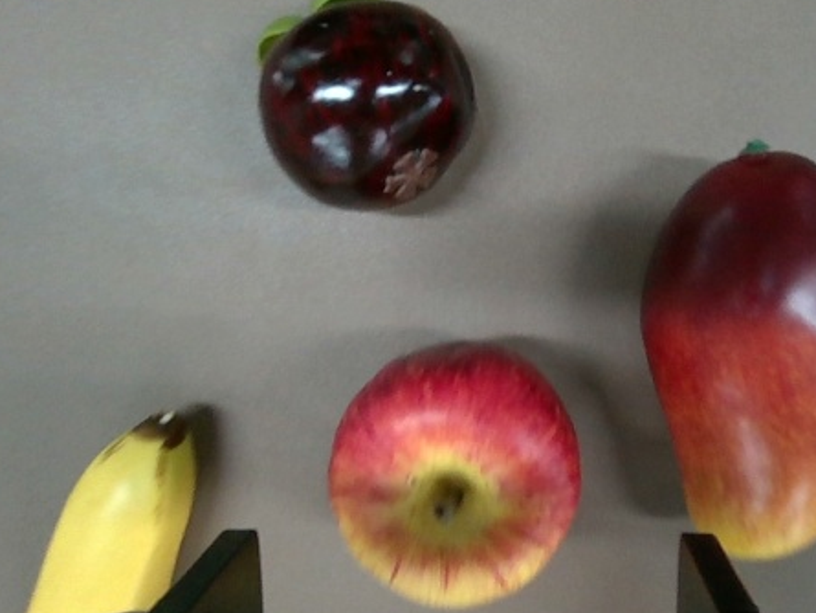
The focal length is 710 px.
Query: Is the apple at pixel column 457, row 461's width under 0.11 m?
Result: yes
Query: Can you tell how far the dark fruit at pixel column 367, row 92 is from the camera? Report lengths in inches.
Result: 7 in
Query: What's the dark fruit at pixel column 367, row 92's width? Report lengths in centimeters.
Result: 6 cm
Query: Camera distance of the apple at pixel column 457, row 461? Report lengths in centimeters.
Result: 19 cm
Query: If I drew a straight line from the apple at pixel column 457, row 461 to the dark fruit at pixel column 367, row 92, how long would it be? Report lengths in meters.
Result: 0.10 m
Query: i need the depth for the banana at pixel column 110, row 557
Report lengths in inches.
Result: 9 in
